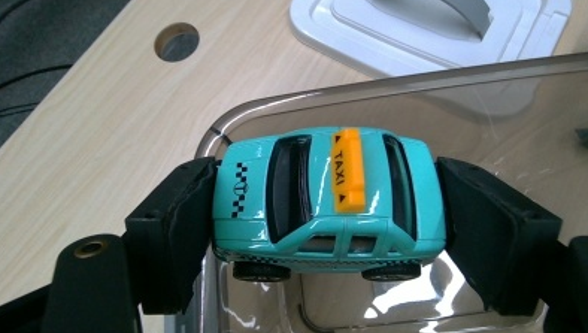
the surface at <527, 185> depth estimate = 26.4 cm.
distance camera to the surface at <464, 287> = 24.7 cm.
proximity winner the surface at <311, 324> vs the surface at <54, 26> = The surface at <311, 324>.
3D distance between the surface at <294, 2> and the surface at <54, 26> = 130.2 cm.
the surface at <458, 314> z distance from camera = 24.2 cm.
distance from camera to the surface at <294, 2> = 32.8 cm.
camera-to-surface at <170, 99> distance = 32.2 cm.
